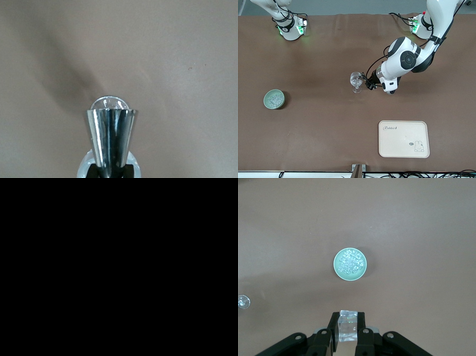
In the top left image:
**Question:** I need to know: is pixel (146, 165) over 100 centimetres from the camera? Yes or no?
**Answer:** no

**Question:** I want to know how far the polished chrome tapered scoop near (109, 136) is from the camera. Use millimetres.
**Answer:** approx. 130 millimetres

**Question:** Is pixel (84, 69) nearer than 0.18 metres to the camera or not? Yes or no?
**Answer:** no

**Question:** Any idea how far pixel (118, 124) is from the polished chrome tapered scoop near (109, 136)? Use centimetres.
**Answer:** approx. 0.9 centimetres

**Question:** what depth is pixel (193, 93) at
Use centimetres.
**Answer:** approx. 35.1 centimetres

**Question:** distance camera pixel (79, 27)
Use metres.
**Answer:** approx. 0.298 metres

